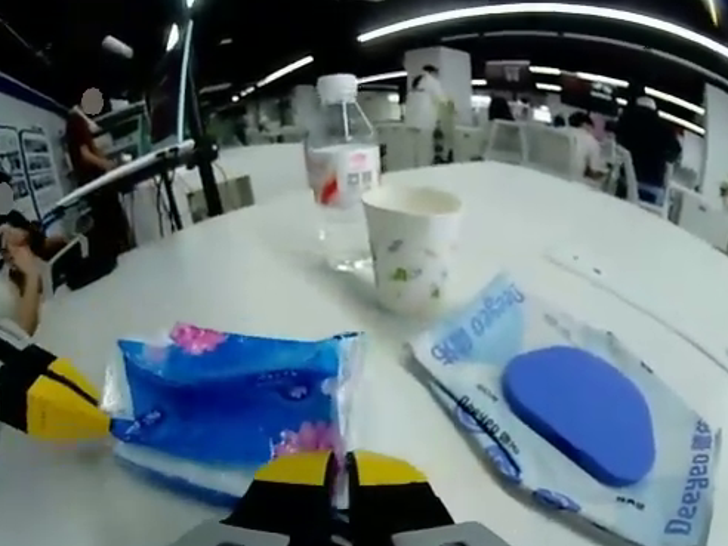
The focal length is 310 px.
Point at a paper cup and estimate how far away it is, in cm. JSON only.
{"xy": [413, 225], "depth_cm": 17.6}
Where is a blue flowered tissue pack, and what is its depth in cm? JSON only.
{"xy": [206, 404], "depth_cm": 13.9}
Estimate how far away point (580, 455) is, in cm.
10.3
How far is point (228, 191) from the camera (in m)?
1.699
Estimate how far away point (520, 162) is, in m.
2.034
